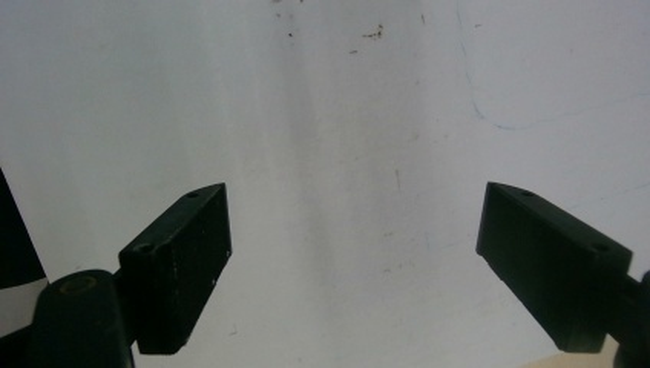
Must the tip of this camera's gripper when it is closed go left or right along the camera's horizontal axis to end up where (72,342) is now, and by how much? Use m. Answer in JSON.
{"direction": "left", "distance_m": 0.047}

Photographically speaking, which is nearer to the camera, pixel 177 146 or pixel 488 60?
pixel 177 146

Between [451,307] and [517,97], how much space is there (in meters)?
0.161

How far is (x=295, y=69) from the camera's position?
20.9cm

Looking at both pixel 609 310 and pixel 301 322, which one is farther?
pixel 301 322

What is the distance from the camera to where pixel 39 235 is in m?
0.202

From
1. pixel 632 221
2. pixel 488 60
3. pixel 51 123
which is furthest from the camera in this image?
pixel 632 221

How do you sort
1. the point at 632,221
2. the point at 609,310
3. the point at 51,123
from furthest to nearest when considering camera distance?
the point at 632,221, the point at 51,123, the point at 609,310

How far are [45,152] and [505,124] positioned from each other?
11.72 inches

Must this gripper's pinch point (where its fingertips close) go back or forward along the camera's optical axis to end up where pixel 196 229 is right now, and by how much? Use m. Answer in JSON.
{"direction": "back", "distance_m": 0.033}

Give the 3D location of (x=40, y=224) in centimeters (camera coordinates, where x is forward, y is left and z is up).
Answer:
(20.2, 17.3, -2.5)

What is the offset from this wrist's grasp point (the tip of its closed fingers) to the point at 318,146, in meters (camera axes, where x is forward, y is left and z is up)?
(0.106, 0.013, 0.031)

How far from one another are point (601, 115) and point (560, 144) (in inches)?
1.53

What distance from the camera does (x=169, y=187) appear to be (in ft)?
0.685

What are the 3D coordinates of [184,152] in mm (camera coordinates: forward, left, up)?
(207, 87, 19)

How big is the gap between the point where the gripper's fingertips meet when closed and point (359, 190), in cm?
11.6

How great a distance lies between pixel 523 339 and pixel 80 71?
36.5 centimetres

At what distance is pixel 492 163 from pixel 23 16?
0.995 feet

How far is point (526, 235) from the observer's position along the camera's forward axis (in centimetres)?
8.2

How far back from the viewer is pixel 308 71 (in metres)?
0.210

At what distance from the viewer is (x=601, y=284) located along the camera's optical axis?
0.064 meters

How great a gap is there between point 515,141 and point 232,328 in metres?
0.240

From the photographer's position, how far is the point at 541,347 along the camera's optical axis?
0.271 metres

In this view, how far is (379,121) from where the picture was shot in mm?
222

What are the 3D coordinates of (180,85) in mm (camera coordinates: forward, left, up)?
(201, 87, 60)

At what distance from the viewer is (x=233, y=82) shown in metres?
0.205
